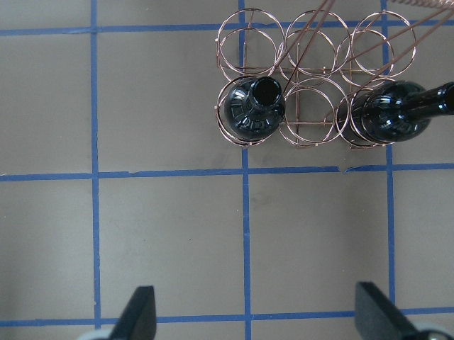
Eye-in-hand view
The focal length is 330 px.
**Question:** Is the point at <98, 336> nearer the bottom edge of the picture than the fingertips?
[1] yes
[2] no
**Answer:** [1]

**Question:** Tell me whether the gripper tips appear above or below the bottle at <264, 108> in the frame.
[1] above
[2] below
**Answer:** [2]

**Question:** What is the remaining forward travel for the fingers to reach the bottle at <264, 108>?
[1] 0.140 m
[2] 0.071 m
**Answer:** [1]

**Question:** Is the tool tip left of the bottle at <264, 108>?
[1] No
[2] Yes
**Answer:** [2]

